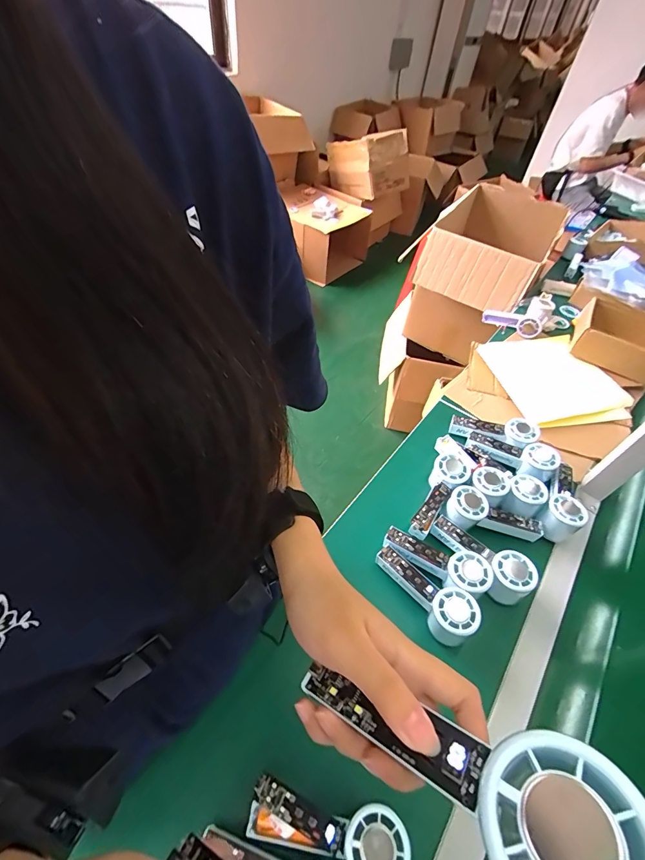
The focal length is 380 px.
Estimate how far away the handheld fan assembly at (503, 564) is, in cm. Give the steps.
Opposite edges: (440, 515), (519, 601)
Actual span ~ 17.1 cm
Span in the image = sqrt((519 - 440)**2 + (601 - 515)**2) = 117 px
Distance = focal length * actual span / span in the image = 380 * 17.1 / 117 = 55.5 cm
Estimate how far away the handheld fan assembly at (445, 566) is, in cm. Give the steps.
Opposite edges: (384, 536), (492, 583)
Actual span ~ 16.7 cm
Span in the image = sqrt((492 - 384)**2 + (583 - 536)**2) = 118 px
Distance = focal length * actual span / span in the image = 380 * 16.7 / 118 = 53.8 cm
